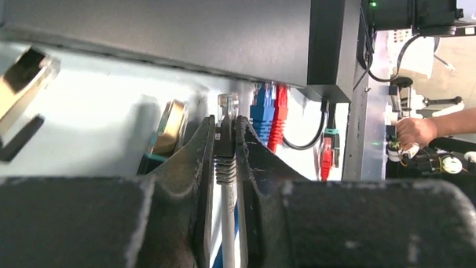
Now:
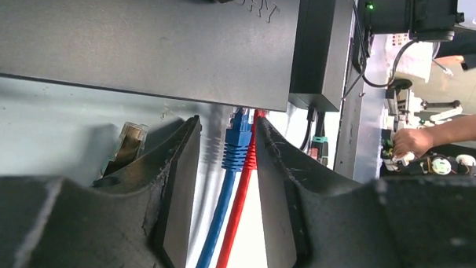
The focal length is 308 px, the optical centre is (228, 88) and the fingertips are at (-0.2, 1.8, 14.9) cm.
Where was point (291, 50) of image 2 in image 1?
[307, 36]
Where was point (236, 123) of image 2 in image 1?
[259, 99]
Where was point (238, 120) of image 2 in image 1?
[261, 96]
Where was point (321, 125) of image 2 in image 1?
[332, 117]
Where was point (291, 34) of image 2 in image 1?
[306, 15]
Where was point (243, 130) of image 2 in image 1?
[267, 105]
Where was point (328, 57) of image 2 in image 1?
[341, 48]
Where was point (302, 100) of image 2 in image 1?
[316, 91]
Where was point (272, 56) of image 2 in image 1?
[292, 34]
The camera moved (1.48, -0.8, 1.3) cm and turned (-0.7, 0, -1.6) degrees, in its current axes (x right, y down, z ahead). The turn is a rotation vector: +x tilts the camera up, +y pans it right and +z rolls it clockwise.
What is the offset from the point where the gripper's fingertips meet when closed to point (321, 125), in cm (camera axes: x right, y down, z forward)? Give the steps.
Match in image 1: (332, 117)
Lens distortion: small
With the camera's turn undone = (332, 117) rotated by (0.7, 0, 1.6) degrees = (331, 116)
Shift in x = 331 − 321 = 10 px
Pixels from centre = 331 − 228 = 103 px
Depth = (focal length × move right − pixels from centre × move ahead) / shift = (308 × 1.48 − 103 × 1.3) / 10 = (455.84 − 133.9) / 10 = 321.94 / 10 = 32.2 cm
Right of the camera = (x − centre x) × depth / focal length = (321 − 228) × 32.2 / 308 = 9.7 cm
Down from the camera = (y − centre y) × depth / focal length = (125 − 88) × 32.2 / 308 = 3.9 cm
From the fingertips = (right, down, depth) − fingertips = (9.7, 3.9, 32.2) − (-0.2, 1.8, 14.9) = (9.9, 2.1, 17.3) cm
Between the fingers? no
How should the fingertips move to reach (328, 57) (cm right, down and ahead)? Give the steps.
Match in image 1: (341, 48)
Lens distortion: small
With the camera's turn undone = (341, 48) rotated by (0.7, 0, 1.6) degrees = (342, 47)
Shift in x = 342 − 328 = 14 px
Pixels from centre = 342 − 228 = 114 px
Depth = (focal length × move right − pixels from centre × move ahead) / shift = (308 × 1.48 − 114 × 1.3) / 14 = (455.84 − 148.2) / 14 = 307.64 / 14 = 22.0 cm
Right of the camera = (x − centre x) × depth / focal length = (328 − 228) × 22.0 / 308 = 7.1 cm
Down from the camera = (y − centre y) × depth / focal length = (57 − 88) × 22.0 / 308 = -2.2 cm
From the fingertips = (right, down, depth) − fingertips = (7.1, -2.2, 22.0) − (-0.2, 1.8, 14.9) = (7.3, -4.0, 7.1) cm
Between the fingers? no
